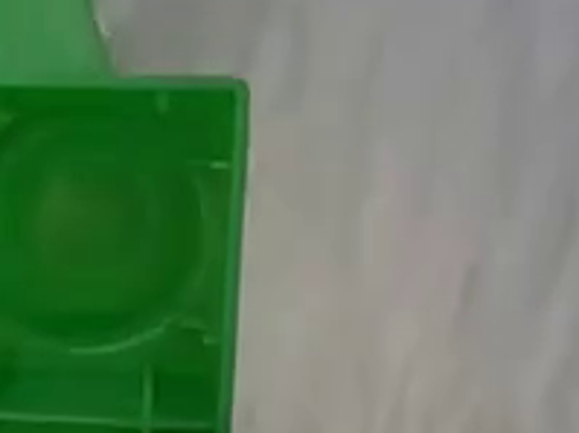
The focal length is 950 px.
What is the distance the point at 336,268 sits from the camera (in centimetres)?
18.5

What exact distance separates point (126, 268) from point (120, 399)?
0.01 m

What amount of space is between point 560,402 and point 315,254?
5.1 centimetres

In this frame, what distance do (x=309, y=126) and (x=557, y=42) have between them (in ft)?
0.17

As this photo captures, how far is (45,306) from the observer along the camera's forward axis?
9.6 cm

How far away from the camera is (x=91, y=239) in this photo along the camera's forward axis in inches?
3.80

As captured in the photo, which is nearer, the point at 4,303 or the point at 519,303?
the point at 4,303

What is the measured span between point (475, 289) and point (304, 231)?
33mm

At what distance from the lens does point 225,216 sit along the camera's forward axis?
0.321ft

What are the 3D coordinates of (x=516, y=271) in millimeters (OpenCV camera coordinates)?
(41, 11, 190)

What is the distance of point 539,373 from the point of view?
0.600ft

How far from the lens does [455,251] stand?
0.19 metres

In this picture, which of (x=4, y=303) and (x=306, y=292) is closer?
(x=4, y=303)

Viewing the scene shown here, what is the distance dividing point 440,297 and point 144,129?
101mm

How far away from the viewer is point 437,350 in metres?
0.18

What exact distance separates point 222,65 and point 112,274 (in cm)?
10.7

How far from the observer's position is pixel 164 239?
0.320 feet

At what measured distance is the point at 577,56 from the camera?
20.9 cm

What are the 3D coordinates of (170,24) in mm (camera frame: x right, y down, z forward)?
(-25, -39, 200)

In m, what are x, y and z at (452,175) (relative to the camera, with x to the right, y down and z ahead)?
(0.030, -0.007, 0.195)
